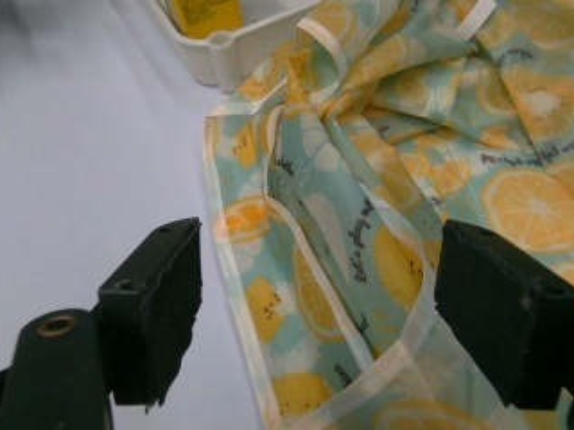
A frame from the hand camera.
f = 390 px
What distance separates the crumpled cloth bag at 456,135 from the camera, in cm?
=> 22.8 cm
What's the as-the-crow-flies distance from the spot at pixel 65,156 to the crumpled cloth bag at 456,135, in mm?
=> 242 mm
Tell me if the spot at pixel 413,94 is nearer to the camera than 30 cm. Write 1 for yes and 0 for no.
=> 1
